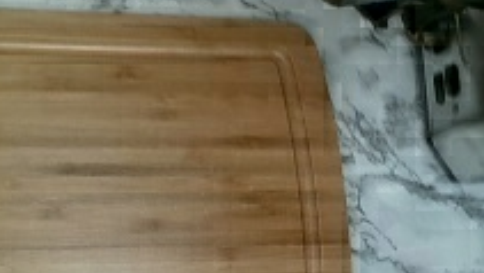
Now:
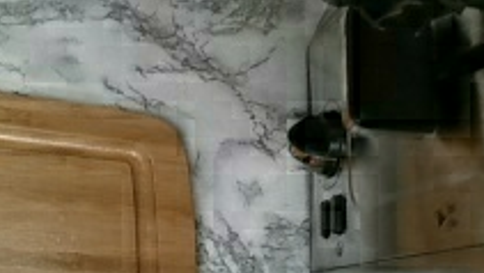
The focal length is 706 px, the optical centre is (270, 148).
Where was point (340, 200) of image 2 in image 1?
[451, 69]
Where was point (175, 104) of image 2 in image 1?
[299, 11]
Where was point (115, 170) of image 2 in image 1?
[265, 69]
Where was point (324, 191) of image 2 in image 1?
[435, 66]
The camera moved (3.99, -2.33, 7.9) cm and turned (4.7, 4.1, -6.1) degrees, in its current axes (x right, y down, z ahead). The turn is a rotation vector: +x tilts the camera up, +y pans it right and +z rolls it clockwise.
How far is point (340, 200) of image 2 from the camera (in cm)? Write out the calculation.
Match in image 1: (451, 69)
Lens distortion: small
Without the rotation = (451, 69) rotated by (-4.7, -4.1, 6.1) degrees = (402, 145)
Disparity in x = 402 - 340 = 62 px
Pixels from centre = 402 - 270 = 132 px
Depth = (focal length · move right - pixels from centre · move ahead) / disparity = (706 · 3.99 - 132 · 7.9) / 62 = (2816.94 - 1042.8) / 62 = 1774.14 / 62 = 28.6 cm
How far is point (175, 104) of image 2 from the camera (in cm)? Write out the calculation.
Match in image 1: (299, 11)
Lens distortion: small
Without the rotation = (299, 11) rotated by (-4.7, -4.1, 6.1) degrees = (260, 71)
Disparity in x = 260 - 175 = 85 px
Pixels from centre = 260 - 270 = -10 px
Depth = (focal length · move right - pixels from centre · move ahead) / disparity = (706 · 3.99 - (-10) · 7.9) / 85 = (2816.94 - (-79)) / 85 = 2895.94 / 85 = 34.1 cm
